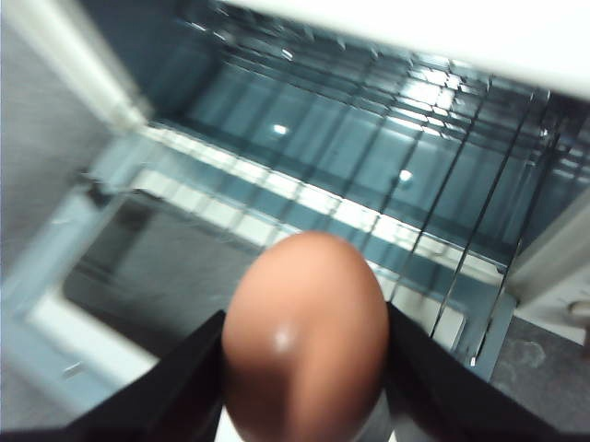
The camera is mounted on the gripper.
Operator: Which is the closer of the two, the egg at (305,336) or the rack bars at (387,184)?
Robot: egg
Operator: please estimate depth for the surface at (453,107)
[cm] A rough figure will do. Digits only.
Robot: 31
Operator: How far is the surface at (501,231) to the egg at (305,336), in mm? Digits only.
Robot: 224
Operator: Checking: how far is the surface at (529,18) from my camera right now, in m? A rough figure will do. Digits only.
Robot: 0.10
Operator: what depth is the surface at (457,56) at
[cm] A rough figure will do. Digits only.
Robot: 11
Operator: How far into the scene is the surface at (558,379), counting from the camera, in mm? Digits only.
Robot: 244
